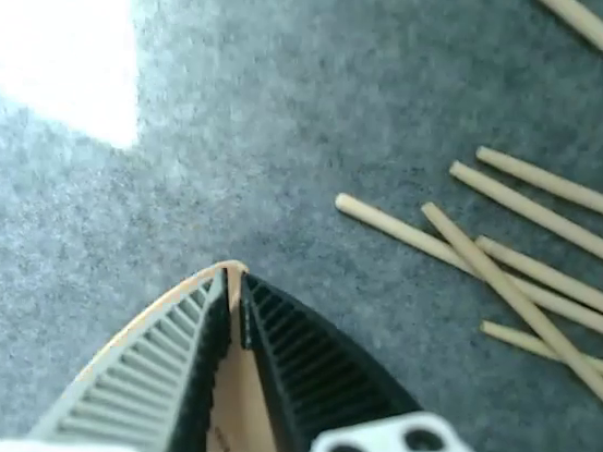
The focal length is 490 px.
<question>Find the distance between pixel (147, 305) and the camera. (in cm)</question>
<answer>~17.3 centimetres</answer>
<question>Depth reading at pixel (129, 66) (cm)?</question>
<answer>~15.4 centimetres</answer>
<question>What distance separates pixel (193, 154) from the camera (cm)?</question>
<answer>~15.9 centimetres</answer>
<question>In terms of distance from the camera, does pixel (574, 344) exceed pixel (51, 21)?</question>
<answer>yes</answer>
